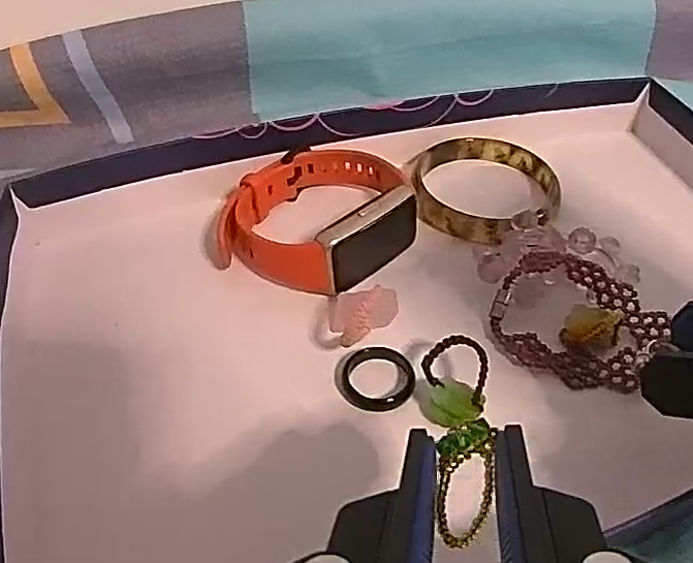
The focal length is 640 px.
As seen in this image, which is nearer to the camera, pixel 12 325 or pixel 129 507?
pixel 129 507

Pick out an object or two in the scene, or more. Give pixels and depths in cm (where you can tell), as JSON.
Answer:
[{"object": "shallow white box lid", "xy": [124, 446], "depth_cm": 17.7}, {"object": "orange smartwatch", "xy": [314, 219]}, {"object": "green beaded strand", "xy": [463, 482]}, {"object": "amber bangle", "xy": [484, 191]}, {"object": "black ring", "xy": [378, 376]}]

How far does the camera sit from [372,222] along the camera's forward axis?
20.9 cm

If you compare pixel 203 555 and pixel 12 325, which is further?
pixel 12 325

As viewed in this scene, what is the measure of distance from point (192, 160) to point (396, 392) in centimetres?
12.2

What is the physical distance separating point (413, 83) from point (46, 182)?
0.202 m

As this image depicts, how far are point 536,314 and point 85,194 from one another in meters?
0.176

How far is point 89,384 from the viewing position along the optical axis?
192mm

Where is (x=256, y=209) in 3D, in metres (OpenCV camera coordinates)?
(-0.034, -0.027, 0.239)

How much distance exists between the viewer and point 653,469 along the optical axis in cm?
16.6

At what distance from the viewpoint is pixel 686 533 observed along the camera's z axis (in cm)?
15.1

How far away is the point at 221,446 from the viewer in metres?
0.177

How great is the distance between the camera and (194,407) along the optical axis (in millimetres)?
186

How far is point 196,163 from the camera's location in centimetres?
24.3

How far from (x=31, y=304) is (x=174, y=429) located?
82 millimetres

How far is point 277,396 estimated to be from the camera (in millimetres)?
189

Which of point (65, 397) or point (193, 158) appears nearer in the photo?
point (65, 397)

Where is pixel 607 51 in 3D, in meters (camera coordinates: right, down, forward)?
(0.158, -0.146, 0.353)
